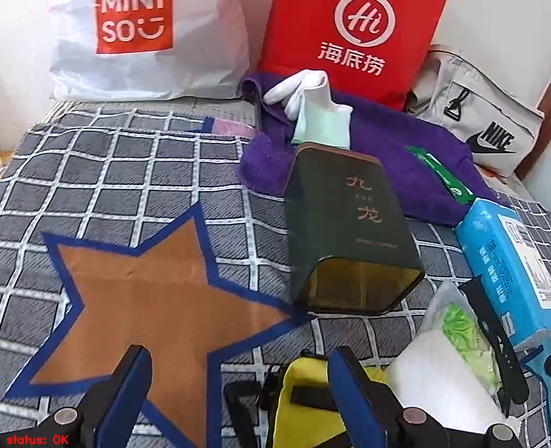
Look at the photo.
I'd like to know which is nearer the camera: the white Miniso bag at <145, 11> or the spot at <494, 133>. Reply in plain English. The white Miniso bag at <145, 11>, by the look of it.
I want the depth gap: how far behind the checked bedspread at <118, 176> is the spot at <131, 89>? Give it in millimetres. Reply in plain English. Just about 71 mm.
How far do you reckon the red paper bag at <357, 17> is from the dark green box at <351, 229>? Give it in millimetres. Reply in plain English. Around 330 mm.
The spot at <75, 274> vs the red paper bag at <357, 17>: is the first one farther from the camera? no
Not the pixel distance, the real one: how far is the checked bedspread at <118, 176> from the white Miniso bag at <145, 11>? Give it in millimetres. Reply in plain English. I get 172 mm.
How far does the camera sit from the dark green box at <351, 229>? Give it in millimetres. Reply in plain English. It's about 199 mm away.
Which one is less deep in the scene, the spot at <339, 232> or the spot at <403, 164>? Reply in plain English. It's the spot at <339, 232>.
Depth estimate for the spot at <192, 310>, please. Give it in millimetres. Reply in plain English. Roughly 197 mm.
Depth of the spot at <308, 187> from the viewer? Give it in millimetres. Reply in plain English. Maybe 225 mm.
